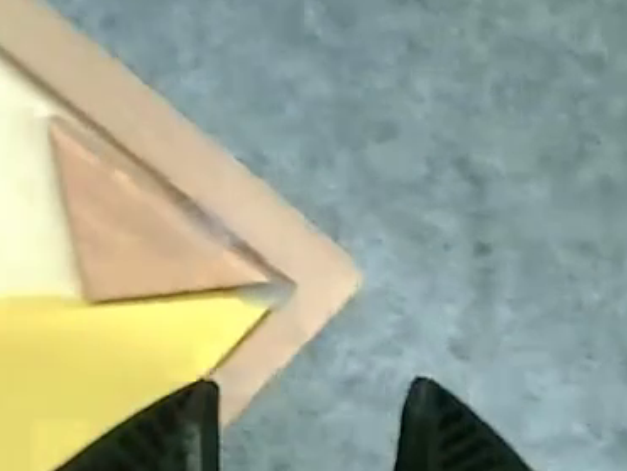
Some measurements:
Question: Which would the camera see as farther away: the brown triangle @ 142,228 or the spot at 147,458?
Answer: the brown triangle @ 142,228

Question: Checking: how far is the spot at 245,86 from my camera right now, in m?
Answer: 0.142 m

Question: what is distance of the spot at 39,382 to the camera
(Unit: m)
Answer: 0.146 m

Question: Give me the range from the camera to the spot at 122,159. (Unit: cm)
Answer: 13.7 cm

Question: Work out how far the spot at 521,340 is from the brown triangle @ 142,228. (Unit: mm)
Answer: 80 mm

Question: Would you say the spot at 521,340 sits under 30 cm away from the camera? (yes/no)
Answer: yes

